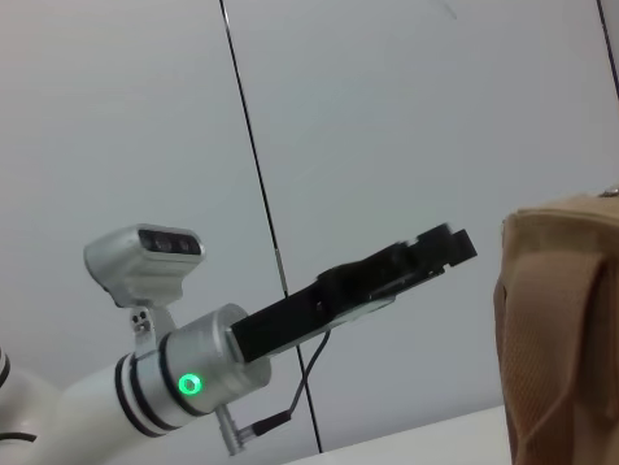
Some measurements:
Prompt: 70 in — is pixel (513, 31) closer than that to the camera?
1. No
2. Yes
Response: 2

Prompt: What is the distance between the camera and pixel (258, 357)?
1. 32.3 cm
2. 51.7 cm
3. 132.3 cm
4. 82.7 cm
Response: 2

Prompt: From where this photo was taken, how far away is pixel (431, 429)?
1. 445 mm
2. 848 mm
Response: 2

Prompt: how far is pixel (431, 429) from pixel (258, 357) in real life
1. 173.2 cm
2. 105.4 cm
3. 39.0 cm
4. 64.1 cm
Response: 3

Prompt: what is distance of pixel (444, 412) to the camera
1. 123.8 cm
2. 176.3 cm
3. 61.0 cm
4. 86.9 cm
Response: 4

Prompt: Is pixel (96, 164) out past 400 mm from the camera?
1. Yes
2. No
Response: 1

